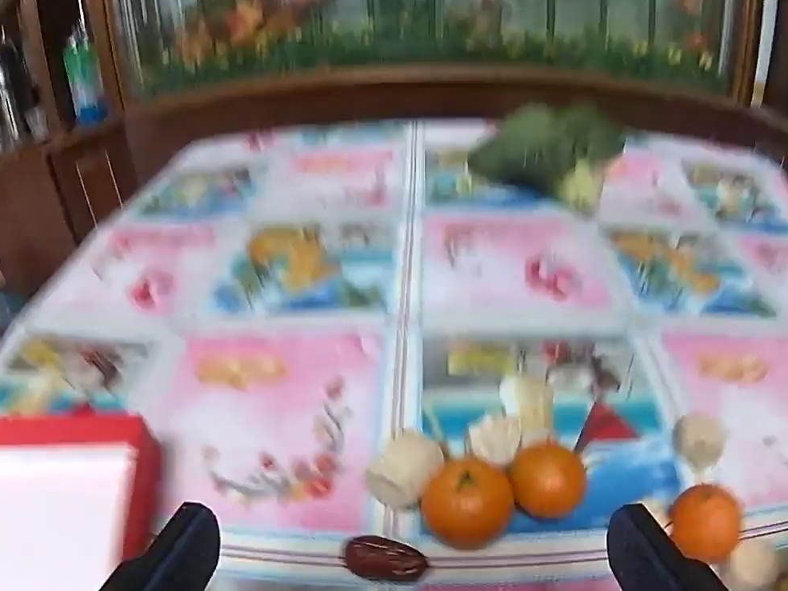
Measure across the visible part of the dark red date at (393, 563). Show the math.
True size ≈ 3.3 cm
Opposite edges: (342, 549), (426, 572)
Apparent size = √((426 − 342)² + (572 − 549)²) = 87 px
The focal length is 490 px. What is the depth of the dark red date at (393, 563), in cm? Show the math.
Distance from the camera = focal length × true size / apparent size = 490 × 3.3 / 87 = 18.6 cm
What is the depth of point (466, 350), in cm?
26.7
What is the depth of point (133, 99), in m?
1.083
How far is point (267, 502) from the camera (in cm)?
20.1
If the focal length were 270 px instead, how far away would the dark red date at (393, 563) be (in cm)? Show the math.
Distance from the camera = focal length × true size / apparent size = 270 × 3.3 / 87 = 10.2 cm
